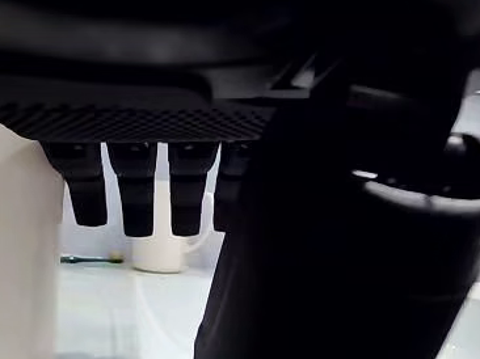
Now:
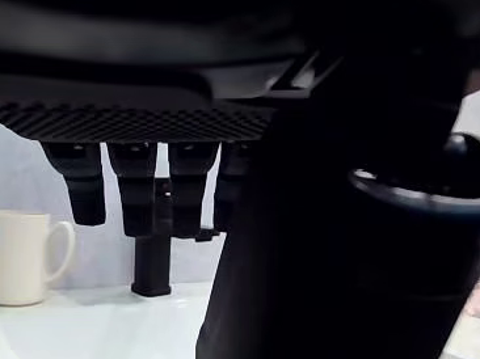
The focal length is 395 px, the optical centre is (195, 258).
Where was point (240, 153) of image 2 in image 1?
on the gripper
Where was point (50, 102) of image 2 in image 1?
on the gripper
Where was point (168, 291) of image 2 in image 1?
hidden
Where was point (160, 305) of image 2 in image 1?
hidden
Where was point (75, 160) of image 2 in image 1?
on the gripper
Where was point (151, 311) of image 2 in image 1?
hidden
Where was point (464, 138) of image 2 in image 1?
on the gripper
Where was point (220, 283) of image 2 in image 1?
on the gripper
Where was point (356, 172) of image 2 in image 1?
on the gripper
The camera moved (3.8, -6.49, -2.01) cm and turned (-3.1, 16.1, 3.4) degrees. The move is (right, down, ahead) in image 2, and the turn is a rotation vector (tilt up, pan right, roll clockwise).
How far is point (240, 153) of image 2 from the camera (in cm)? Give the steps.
Match in image 1: it moves with the camera, so can't triangulate
Depth by eye: about 12.0 cm
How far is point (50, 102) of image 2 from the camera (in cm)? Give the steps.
Match in image 1: it moves with the camera, so can't triangulate
Depth by eye: about 6.2 cm
